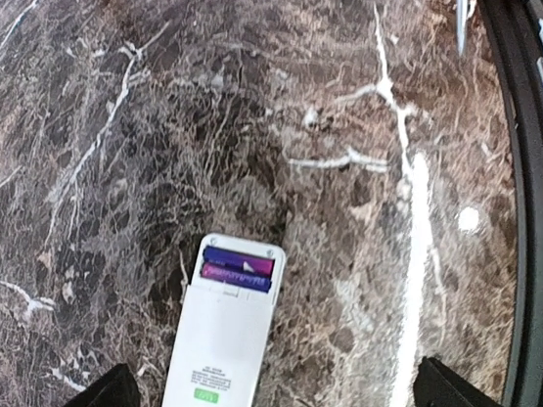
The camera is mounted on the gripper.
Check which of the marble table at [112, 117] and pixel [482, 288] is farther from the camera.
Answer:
marble table at [112, 117]
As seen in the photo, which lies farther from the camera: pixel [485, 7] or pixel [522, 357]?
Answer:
pixel [485, 7]
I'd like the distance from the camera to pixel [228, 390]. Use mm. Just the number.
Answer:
177
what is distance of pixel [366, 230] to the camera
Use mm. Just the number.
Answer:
216
